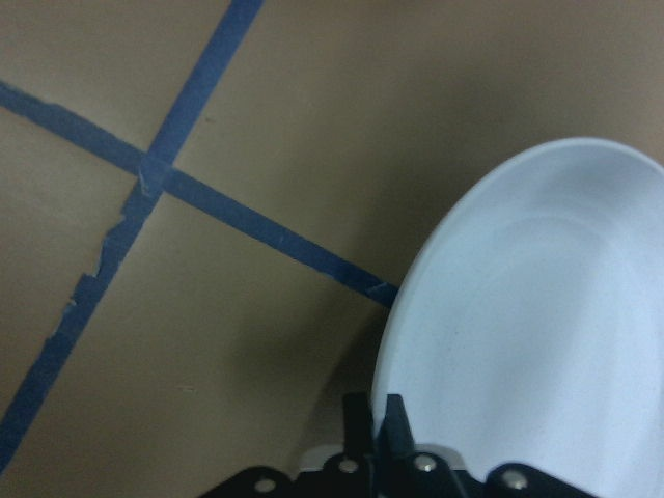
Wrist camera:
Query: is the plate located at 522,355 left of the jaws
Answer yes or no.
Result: No
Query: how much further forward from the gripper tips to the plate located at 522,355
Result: 6.1 centimeters
